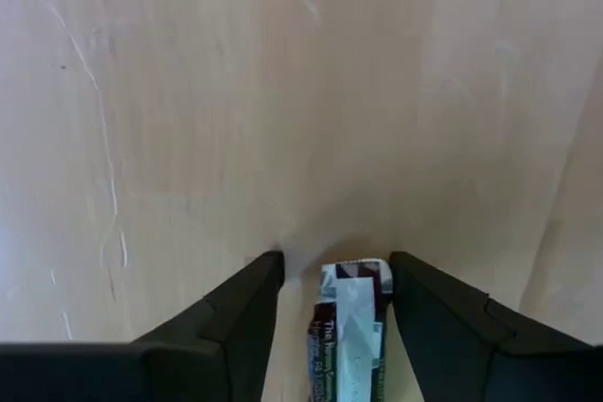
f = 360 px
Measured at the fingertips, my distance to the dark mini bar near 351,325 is 2.1 cm.
